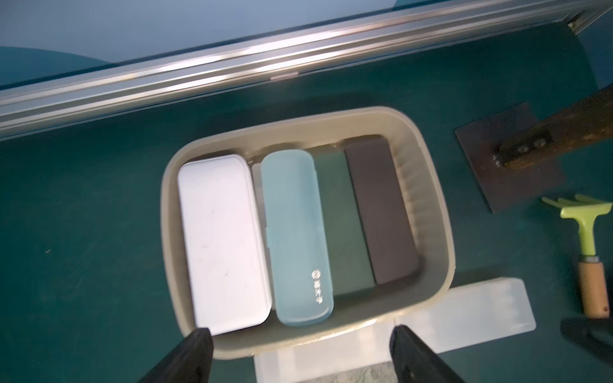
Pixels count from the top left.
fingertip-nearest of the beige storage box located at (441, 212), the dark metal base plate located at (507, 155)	beige storage box
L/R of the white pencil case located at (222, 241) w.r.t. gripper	left
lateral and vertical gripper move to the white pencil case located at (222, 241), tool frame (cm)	9.9 to the left; 7.4 down
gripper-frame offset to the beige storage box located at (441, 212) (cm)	17.6 to the right; 5.1 down; 17.5 forward
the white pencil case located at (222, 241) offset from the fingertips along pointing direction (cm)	14.8
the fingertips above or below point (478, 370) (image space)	above
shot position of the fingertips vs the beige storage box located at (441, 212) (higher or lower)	lower
